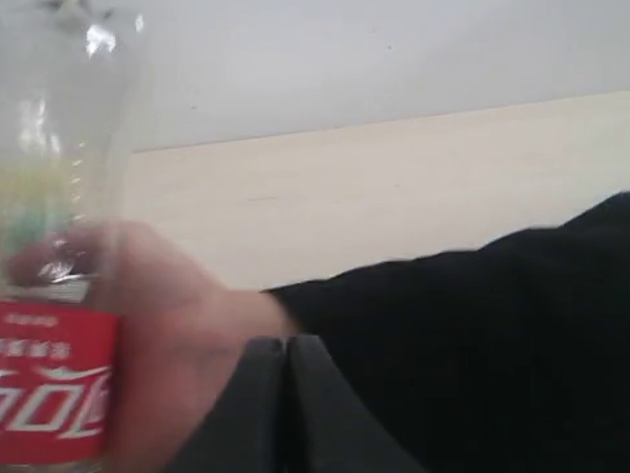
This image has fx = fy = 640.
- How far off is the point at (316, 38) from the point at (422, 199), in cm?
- The direct distance between the point at (422, 199) and the point at (316, 38) works out to 20 centimetres.
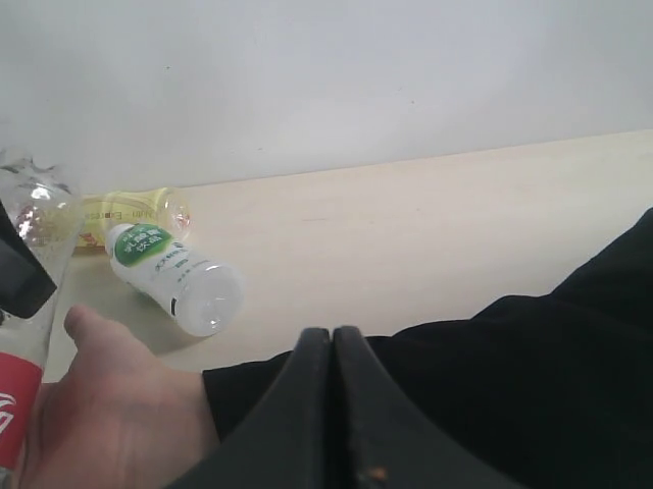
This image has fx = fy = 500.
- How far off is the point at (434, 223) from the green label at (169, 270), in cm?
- The direct distance between the green label at (169, 270) and the point at (434, 223) works out to 28 centimetres.
